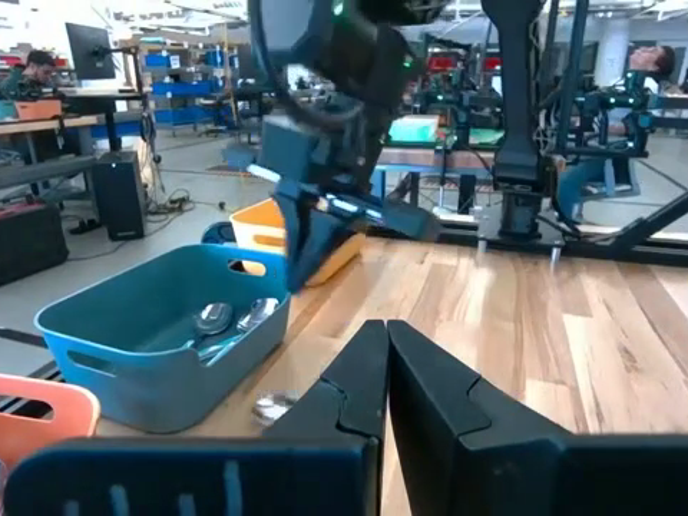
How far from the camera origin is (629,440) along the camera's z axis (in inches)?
1.38

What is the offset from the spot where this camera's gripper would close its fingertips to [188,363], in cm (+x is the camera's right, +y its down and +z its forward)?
(-11.7, 5.2, 20.8)

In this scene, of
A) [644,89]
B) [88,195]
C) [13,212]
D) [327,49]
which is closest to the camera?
[327,49]

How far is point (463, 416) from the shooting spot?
0.06 metres

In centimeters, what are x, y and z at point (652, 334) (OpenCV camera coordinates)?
(32.2, 8.0, 47.9)

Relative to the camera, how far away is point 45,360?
6.420 feet

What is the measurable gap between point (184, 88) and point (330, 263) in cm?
523.0

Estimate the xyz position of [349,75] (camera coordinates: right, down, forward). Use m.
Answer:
(0.003, -0.122, 0.312)

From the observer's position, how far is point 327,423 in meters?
0.06

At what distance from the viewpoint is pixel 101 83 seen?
3795mm

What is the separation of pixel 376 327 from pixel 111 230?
12.398 ft

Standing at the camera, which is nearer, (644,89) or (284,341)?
(284,341)

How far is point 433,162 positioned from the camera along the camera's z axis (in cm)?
174.5

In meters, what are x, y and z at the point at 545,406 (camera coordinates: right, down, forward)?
(0.164, 0.121, 0.374)

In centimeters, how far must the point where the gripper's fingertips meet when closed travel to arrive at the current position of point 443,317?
42.4

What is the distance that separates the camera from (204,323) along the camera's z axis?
0.47 meters

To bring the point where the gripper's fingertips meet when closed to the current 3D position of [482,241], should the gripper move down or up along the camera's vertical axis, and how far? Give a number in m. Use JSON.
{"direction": "up", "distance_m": 0.045}

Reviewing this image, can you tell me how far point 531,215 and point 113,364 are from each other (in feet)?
1.99

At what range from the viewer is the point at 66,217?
3.63 m

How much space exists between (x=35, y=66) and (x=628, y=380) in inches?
154.50

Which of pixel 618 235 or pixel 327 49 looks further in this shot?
pixel 618 235

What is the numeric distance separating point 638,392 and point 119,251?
3307mm

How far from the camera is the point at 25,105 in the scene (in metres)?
2.99

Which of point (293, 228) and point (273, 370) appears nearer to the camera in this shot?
point (293, 228)

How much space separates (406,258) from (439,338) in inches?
8.98

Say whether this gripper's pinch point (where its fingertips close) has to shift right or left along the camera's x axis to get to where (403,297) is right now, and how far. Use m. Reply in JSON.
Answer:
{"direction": "right", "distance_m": 0.062}

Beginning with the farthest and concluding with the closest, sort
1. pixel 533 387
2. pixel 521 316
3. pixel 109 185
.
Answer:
pixel 109 185, pixel 521 316, pixel 533 387
